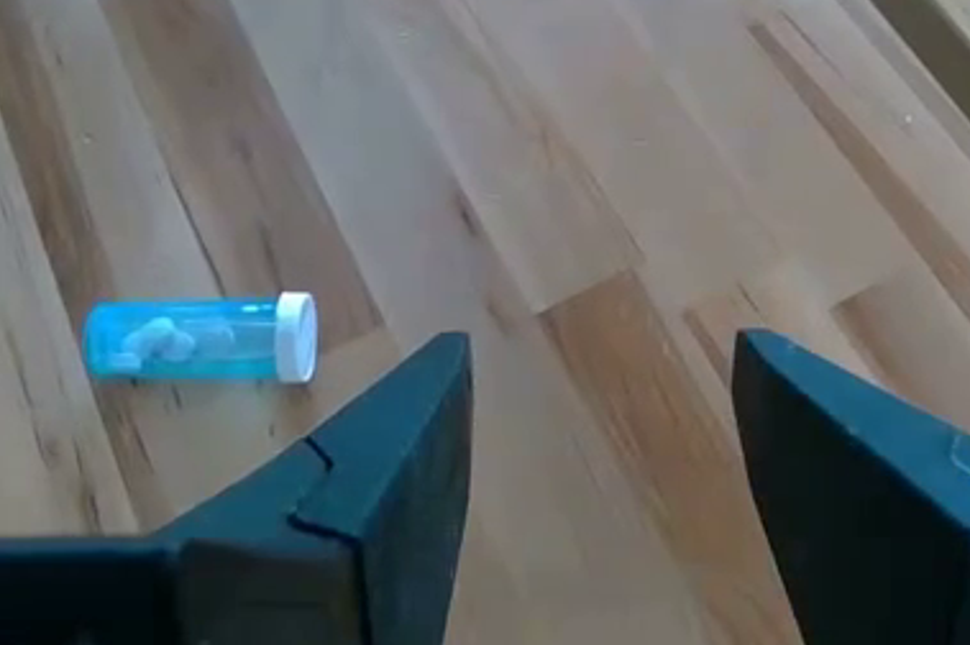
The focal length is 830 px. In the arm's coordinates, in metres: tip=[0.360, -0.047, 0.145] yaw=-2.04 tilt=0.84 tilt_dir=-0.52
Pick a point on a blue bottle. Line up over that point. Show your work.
Blue bottle: at (177, 339)
Going straight down, the gripper lands at: (545, 525)
Error right in the picture ≈ -0.109 m
Error up in the picture ≈ 0.049 m
Picture right, in the arm's axes = (cos(yaw), sin(yaw)) = (cos(-2.04), sin(-2.04)) = (-0.452, -0.892)
Picture up, in the arm's axes = (-sin(yaw), cos(yaw)) = (0.892, -0.452)
Move = error right * picture right + error up * picture up = -0.109 * (-0.452, -0.892) + 0.049 * (0.892, -0.452) = (0.093, 0.075) m
Target = tip + move = (0.360, -0.047) + (0.093, 0.075) = (0.453, 0.028) m
Distance to move = sqrt(0.093^2 + 0.075^2) = 0.119 m
Lined up to begin with (within 0.02 m)? 0.119 >= 0.02, so no
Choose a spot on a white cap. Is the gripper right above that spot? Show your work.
White cap: at (298, 308)
Going straight down, the gripper lands at: (545, 525)
Error right in the picture ≈ -0.074 m
Error up in the picture ≈ 0.058 m
Picture right, in the arm's axes = (cos(yaw), sin(yaw)) = (cos(-2.04), sin(-2.04)) = (-0.452, -0.892)
Picture up, in the arm's axes = (-sin(yaw), cos(yaw)) = (0.892, -0.452)
Move = error right * picture right + error up * picture up = -0.074 * (-0.452, -0.892) + 0.058 * (0.892, -0.452) = (0.085, 0.040) m
Target = tip + move = (0.360, -0.047) + (0.085, 0.040) = (0.445, -0.007) m
Distance to move = sqrt(0.085^2 + 0.040^2) = 0.094 m
Lined up (within 0.02 m)? 0.094 >= 0.02, so no
